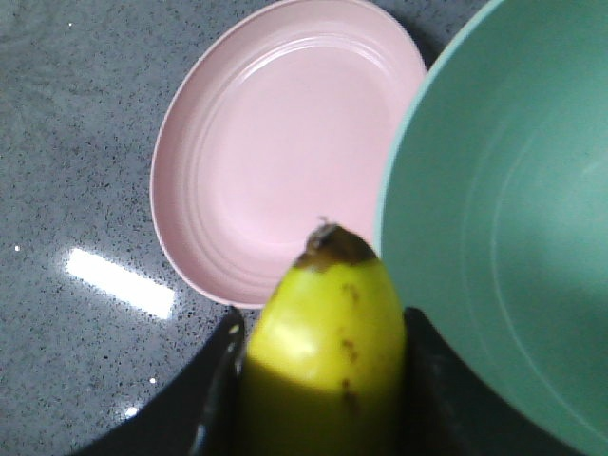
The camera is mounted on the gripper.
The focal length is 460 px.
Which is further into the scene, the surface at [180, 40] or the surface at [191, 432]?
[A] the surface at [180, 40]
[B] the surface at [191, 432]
[A] the surface at [180, 40]
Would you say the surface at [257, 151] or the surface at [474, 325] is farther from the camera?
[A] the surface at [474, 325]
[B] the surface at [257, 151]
[B] the surface at [257, 151]
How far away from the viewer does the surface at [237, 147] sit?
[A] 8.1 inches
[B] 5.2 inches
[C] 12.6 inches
[C] 12.6 inches
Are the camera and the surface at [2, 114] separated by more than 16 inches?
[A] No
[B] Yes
[B] Yes
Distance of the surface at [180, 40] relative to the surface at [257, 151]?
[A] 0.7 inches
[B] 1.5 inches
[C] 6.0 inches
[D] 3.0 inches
[C] 6.0 inches
